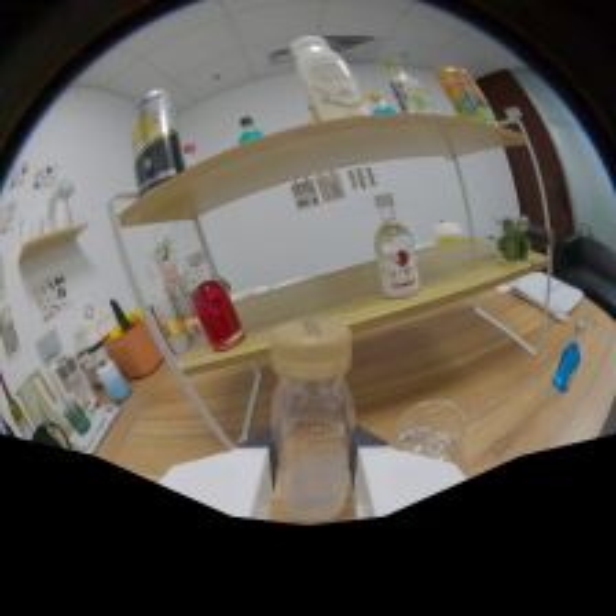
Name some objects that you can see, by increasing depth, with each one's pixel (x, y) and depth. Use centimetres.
- clear drinking glass: [435, 427], 19.5 cm
- clear glass liquor bottle: [394, 246], 19.6 cm
- red bottle: [215, 312], 21.5 cm
- two-tier wooden shelf: [468, 268], 23.5 cm
- blue bottle: [251, 133], 24.6 cm
- blue bottle: [108, 375], 45.9 cm
- orange pot: [136, 353], 55.4 cm
- white plastic bottle: [166, 314], 65.2 cm

